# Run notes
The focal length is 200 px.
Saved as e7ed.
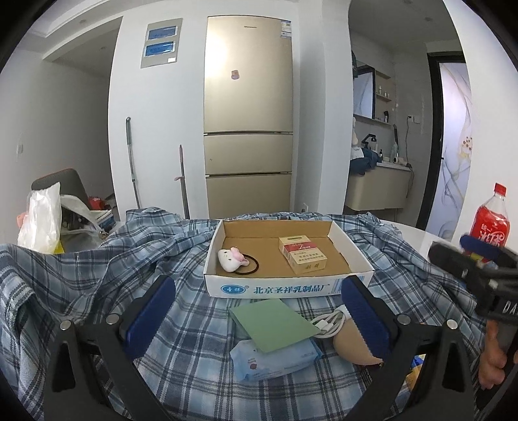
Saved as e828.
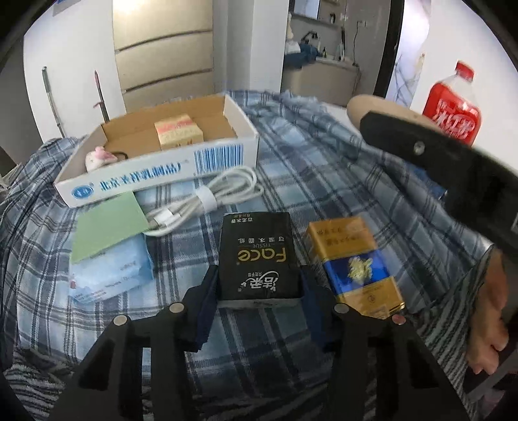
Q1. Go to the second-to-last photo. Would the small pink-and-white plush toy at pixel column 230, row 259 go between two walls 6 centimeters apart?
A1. Yes

